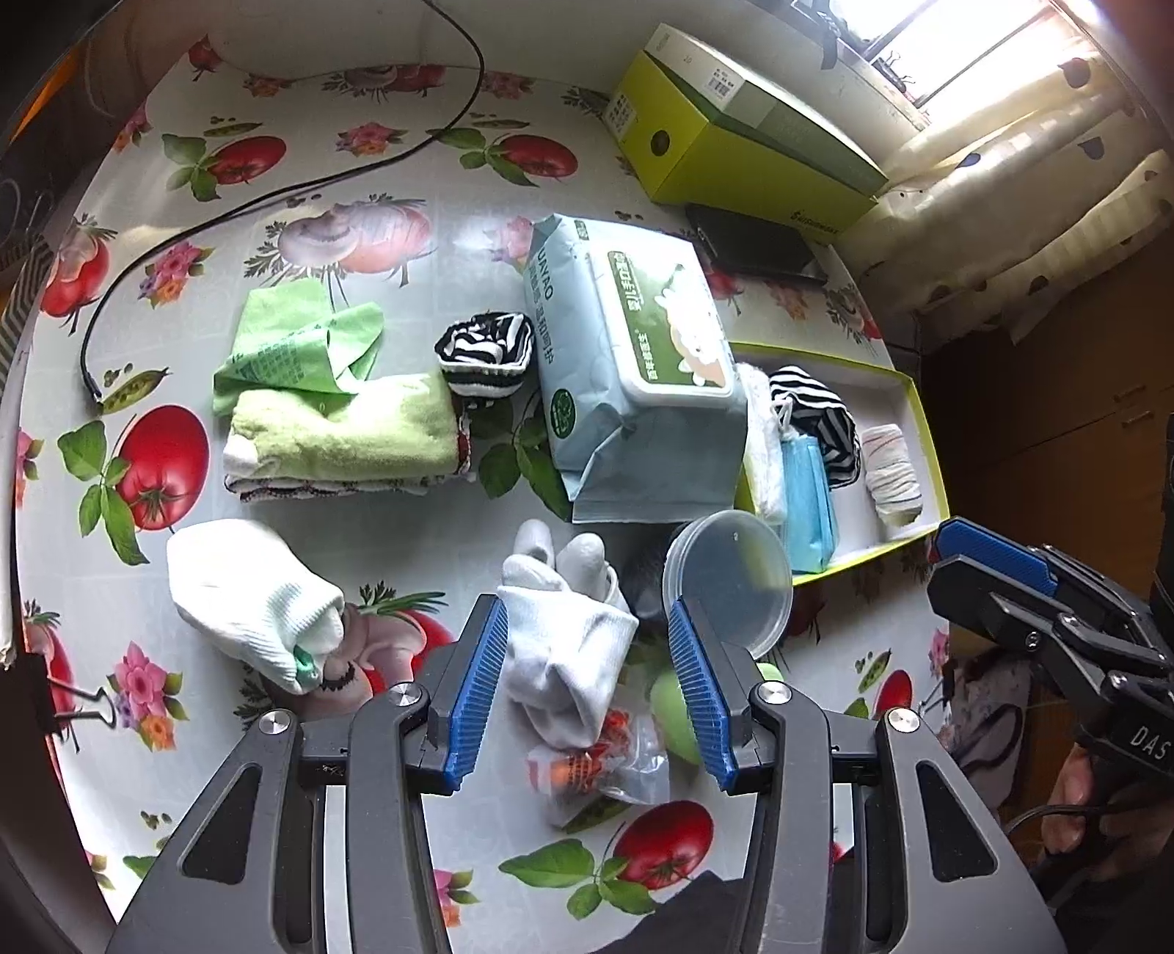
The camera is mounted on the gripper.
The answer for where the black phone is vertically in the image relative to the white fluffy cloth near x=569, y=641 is up.
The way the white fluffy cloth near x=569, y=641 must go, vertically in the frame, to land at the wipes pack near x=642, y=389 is up.
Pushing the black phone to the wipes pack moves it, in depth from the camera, closer
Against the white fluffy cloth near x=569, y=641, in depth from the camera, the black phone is farther.
